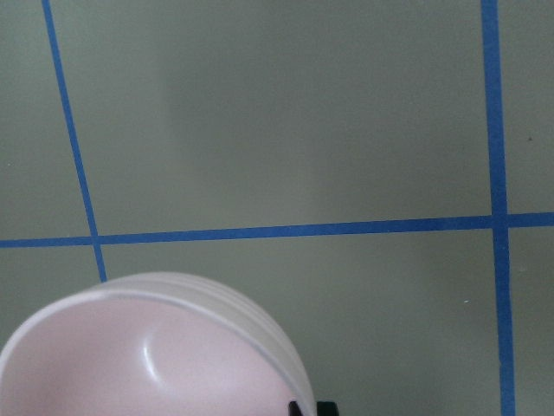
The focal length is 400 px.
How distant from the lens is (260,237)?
367mm

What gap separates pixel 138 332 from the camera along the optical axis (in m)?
0.183

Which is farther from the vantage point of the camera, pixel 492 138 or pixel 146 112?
pixel 146 112

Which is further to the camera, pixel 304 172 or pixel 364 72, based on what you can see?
pixel 304 172

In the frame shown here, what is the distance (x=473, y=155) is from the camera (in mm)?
292

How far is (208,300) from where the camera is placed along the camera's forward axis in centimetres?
16.0

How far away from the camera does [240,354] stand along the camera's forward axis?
0.607 feet

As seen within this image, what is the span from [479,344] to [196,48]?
0.343 metres

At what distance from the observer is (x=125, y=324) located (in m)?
0.178

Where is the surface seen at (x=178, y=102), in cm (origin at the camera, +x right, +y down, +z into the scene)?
(-9.2, -9.7, 37.2)

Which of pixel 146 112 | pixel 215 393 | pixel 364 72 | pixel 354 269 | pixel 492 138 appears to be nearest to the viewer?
pixel 215 393

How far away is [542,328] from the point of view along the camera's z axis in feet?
0.973

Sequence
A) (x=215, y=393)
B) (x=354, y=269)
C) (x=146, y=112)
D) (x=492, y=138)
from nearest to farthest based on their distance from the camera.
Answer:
1. (x=215, y=393)
2. (x=492, y=138)
3. (x=354, y=269)
4. (x=146, y=112)

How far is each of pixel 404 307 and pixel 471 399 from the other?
0.091 m

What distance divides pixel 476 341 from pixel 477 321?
17 mm

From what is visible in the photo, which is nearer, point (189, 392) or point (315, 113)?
point (189, 392)

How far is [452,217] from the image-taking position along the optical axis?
305 mm

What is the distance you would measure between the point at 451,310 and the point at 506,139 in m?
0.137

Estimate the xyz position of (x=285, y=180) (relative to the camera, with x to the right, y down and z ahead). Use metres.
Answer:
(0.007, -0.023, 0.348)

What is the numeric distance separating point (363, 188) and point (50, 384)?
0.246m

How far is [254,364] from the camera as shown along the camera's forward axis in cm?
18.3

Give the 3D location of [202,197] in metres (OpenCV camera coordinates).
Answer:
(-0.071, -0.009, 0.381)

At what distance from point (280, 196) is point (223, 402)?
0.642 feet
